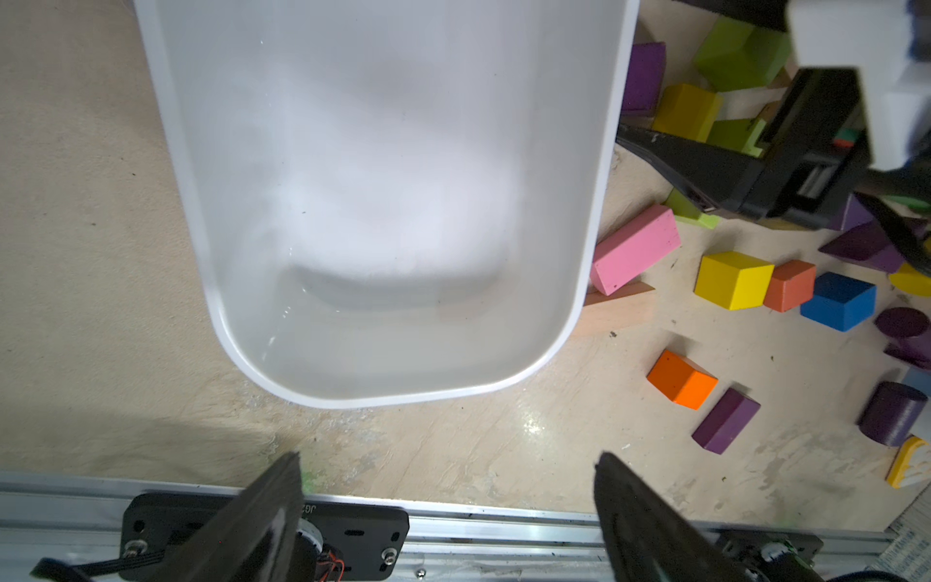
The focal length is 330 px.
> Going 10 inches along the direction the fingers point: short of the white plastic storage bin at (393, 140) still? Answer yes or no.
No
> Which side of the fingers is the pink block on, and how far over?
5 inches right to line up with the pink block.
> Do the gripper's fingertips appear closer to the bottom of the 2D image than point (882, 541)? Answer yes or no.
No.
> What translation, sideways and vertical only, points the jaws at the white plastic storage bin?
You'd go 1 inch left and 3 inches up.
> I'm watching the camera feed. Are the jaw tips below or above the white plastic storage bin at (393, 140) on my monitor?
The jaw tips appear below the white plastic storage bin at (393, 140) in the photo.
